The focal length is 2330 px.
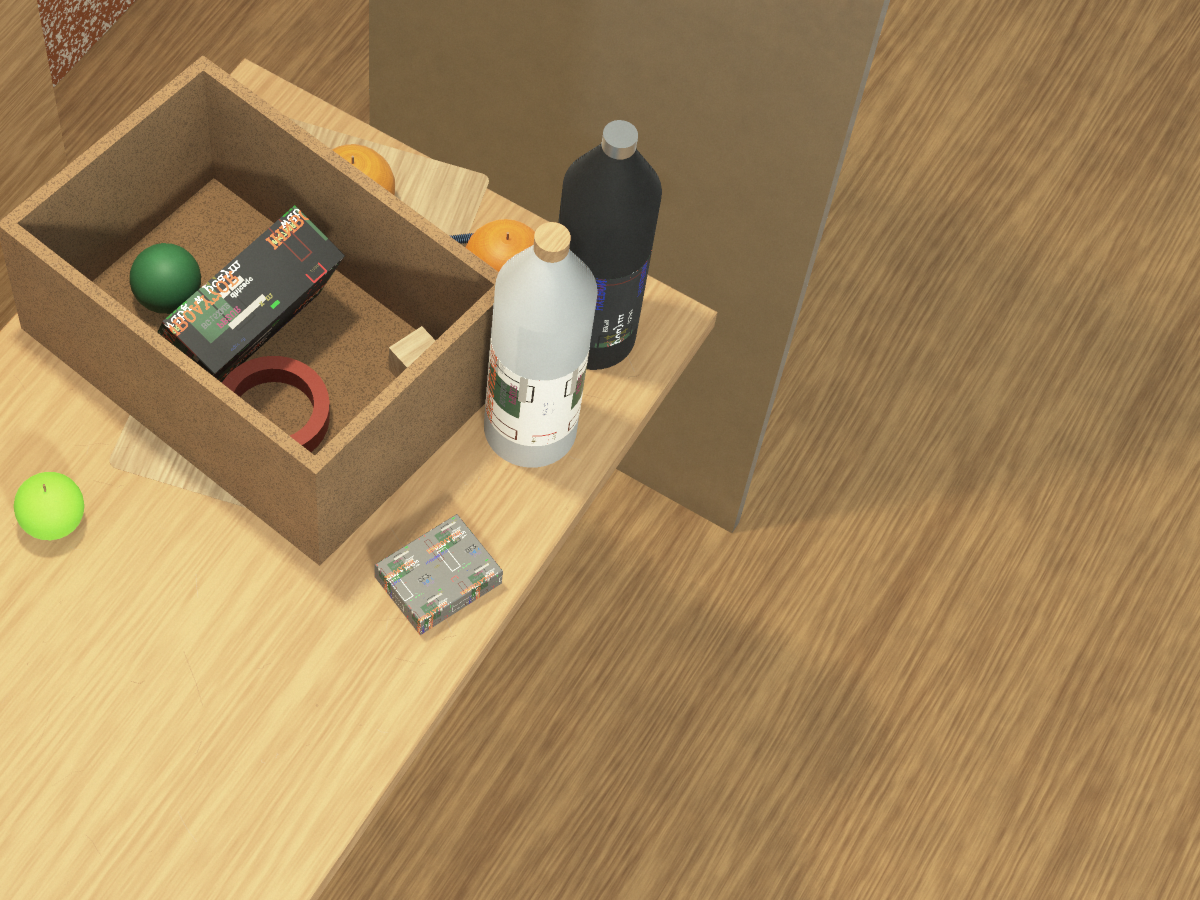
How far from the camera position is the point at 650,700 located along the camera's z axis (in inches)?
117.97

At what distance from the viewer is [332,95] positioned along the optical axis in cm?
343.7

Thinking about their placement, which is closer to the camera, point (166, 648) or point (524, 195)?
point (166, 648)

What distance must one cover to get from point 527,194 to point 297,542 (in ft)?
2.593

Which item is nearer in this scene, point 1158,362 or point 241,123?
point 241,123

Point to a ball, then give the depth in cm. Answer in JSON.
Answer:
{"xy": [164, 277], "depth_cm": 217.3}

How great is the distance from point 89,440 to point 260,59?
1.425 m

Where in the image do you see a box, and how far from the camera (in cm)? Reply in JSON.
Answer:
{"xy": [438, 574], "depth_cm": 208.5}

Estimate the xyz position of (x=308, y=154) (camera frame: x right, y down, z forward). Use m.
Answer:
(-0.267, -0.271, 2.140)

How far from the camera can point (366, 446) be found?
79.56 inches

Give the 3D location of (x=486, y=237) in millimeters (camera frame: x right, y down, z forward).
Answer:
(-108, -202, 2218)

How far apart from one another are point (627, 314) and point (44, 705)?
0.632 meters

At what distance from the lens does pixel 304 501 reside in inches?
79.68

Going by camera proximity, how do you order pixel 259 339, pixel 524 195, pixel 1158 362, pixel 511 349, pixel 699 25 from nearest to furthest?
pixel 511 349, pixel 259 339, pixel 699 25, pixel 524 195, pixel 1158 362

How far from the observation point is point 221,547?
211.0 cm

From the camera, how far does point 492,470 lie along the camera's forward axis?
2174 millimetres

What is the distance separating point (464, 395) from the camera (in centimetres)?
214.8

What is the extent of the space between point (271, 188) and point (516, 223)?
0.780 feet

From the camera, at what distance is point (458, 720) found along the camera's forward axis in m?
2.960
